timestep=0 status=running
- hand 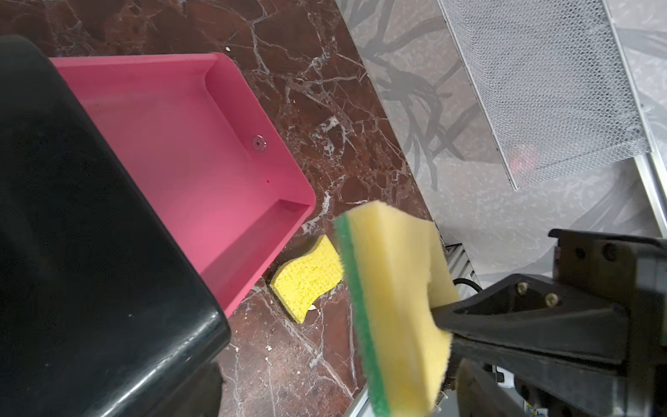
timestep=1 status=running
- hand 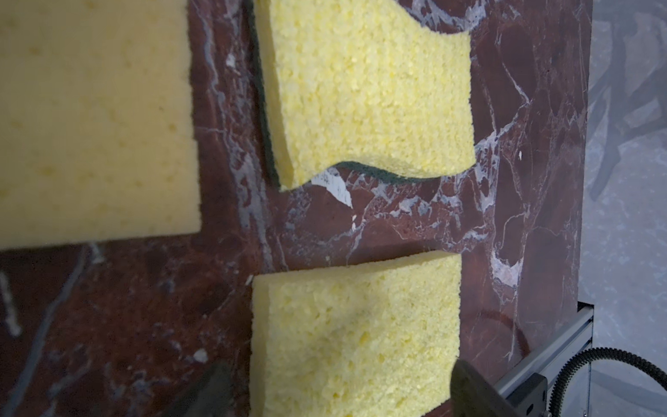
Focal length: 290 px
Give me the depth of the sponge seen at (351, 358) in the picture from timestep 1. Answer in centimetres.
About 11.8 centimeters
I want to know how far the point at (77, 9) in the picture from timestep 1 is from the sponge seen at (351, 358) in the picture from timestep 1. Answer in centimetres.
About 12.8 centimeters
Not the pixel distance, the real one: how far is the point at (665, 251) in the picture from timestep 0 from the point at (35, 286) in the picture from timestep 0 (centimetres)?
About 26.4 centimeters
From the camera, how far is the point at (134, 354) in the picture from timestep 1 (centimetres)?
About 8.7 centimeters
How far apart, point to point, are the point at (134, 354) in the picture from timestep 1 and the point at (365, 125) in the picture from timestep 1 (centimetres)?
About 10.3 centimeters
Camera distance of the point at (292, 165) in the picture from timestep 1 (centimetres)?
About 9.1 centimeters
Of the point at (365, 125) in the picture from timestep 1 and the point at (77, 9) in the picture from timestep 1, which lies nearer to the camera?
The point at (77, 9) in the picture from timestep 1
